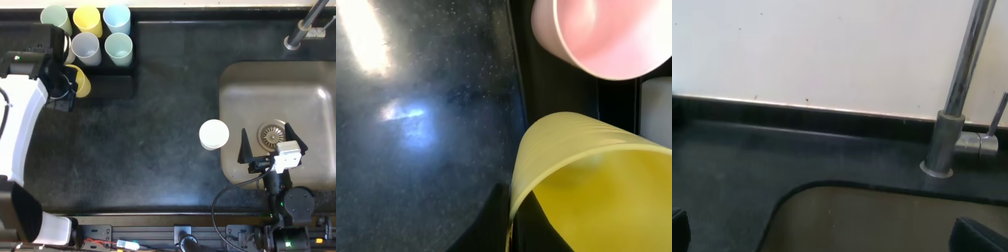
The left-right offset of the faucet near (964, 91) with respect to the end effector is 0.183 m to the right.
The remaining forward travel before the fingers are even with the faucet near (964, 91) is 0.275 m.
